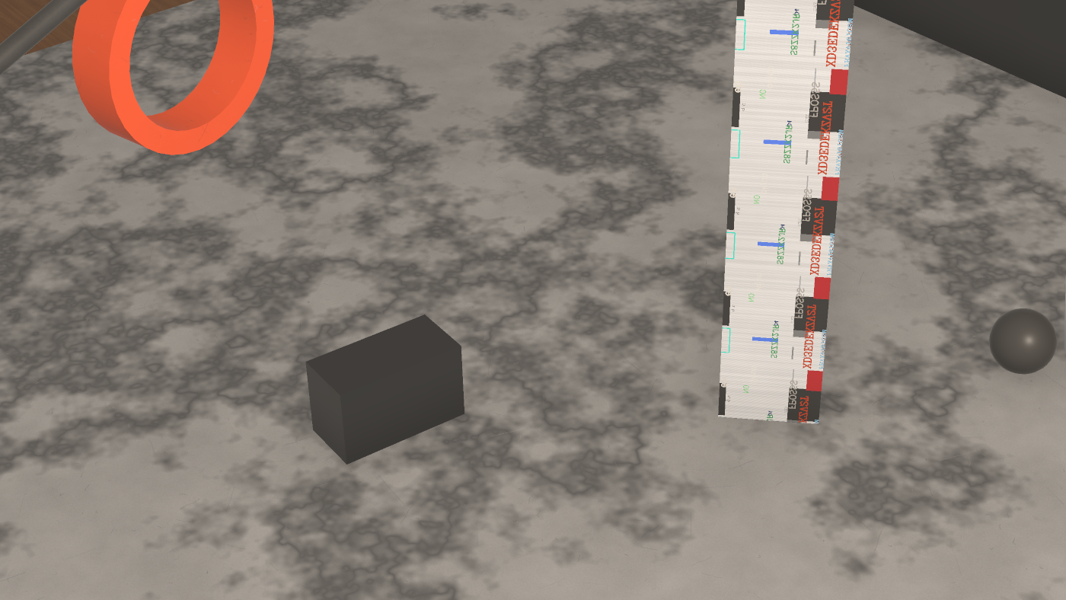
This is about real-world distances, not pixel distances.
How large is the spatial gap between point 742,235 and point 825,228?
4.6 cm

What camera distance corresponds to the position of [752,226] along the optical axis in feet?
3.336

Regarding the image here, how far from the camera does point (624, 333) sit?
1.167 metres

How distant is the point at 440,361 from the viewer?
1.070 m

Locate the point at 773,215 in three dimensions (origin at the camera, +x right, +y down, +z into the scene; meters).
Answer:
(0.131, -0.046, 1.011)

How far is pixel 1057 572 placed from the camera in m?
0.978

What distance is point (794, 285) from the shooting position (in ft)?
3.394

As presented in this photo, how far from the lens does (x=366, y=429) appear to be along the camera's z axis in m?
1.061

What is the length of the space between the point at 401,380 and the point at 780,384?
0.720 feet

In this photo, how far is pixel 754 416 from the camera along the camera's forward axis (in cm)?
108.9

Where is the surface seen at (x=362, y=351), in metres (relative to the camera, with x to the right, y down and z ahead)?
(-0.099, 0.030, 1.071)

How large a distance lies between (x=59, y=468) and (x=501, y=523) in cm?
26.1

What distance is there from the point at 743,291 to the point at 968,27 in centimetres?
52.5

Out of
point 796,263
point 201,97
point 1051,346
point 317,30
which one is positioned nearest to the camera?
point 201,97

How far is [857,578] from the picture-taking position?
97.8 cm

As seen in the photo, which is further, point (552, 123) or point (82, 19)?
point (552, 123)

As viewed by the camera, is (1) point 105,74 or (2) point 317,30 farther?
(2) point 317,30
